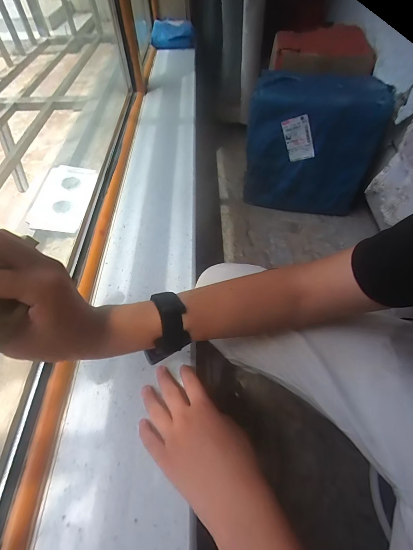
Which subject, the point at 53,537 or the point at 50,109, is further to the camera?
the point at 50,109

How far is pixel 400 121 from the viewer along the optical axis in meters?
0.76

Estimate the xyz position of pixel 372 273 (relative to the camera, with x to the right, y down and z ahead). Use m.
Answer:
(0.155, -0.001, 0.270)

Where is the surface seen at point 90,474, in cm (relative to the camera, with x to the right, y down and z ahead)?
(-12.1, 21.0, 30.3)

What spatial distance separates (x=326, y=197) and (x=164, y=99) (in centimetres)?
60.5

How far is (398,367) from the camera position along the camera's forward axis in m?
0.33

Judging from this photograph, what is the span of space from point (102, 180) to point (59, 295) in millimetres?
433

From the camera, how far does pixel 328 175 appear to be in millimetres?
918

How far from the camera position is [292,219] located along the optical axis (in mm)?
1038

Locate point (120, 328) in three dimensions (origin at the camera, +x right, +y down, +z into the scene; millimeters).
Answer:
(-80, 50, 270)

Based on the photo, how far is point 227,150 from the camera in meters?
1.32

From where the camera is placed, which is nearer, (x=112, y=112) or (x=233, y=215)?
(x=112, y=112)

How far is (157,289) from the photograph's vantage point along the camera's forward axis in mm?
449

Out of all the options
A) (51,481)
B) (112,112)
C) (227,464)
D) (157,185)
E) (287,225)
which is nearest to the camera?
(227,464)

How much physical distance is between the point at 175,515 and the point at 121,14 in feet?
3.35

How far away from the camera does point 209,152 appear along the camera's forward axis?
125.8 cm

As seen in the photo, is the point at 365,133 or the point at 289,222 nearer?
the point at 365,133

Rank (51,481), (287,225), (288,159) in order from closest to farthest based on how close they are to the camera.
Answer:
(51,481) → (288,159) → (287,225)

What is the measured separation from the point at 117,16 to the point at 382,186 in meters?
0.85

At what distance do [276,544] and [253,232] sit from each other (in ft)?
2.89

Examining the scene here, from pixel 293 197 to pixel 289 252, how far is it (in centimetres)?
20.9

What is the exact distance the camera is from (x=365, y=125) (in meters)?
0.78

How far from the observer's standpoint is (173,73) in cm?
98.6
